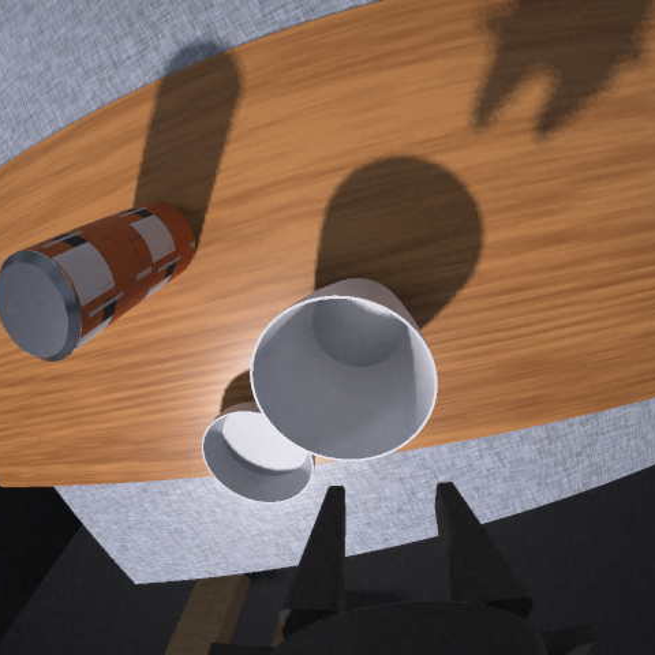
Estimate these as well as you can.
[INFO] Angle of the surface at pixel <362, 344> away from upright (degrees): 90
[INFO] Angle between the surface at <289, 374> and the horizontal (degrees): 78
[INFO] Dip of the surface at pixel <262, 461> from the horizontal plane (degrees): 0
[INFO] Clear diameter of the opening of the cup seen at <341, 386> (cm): 9
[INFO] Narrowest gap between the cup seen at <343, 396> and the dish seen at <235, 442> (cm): 4
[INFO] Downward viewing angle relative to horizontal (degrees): 65
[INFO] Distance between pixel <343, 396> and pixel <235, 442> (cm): 11
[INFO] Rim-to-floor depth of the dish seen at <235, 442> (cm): 2
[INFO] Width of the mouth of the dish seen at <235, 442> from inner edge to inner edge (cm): 8
